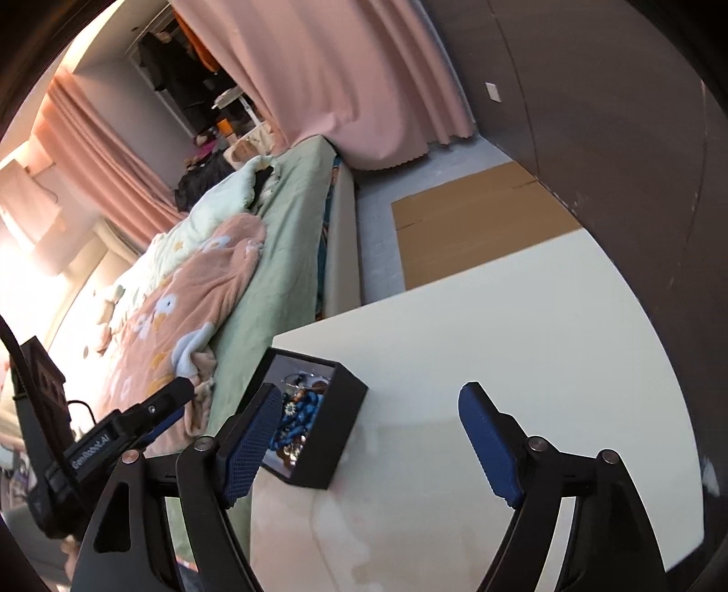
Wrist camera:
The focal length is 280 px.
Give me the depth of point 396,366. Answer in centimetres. Looks like 27.4cm.
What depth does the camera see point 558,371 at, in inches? Looks like 7.5in.
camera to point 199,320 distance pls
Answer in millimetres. 455mm from the camera.
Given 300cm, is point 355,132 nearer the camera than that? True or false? True.
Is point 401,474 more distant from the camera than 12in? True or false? False.
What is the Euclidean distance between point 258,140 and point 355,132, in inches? Somewhere around 24.0in.
